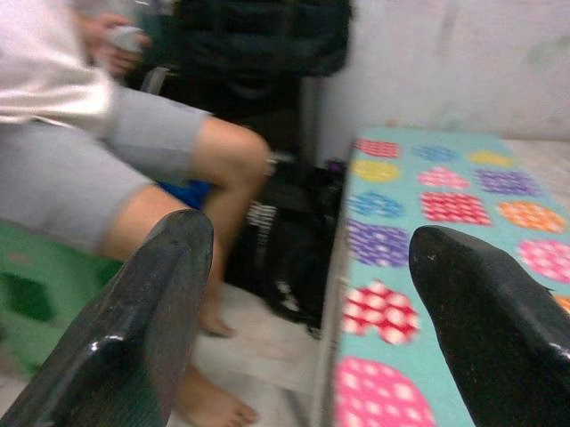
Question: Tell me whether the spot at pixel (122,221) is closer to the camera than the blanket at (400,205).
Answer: yes

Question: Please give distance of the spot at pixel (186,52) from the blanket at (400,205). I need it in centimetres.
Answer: Just about 68.2 cm.

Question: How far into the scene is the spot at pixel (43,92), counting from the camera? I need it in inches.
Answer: About 23.8 in from the camera.

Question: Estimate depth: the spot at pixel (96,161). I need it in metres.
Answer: Around 0.592 m.

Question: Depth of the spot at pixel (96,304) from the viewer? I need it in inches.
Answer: The spot at pixel (96,304) sits about 2.4 in away.

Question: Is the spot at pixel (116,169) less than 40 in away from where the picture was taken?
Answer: yes

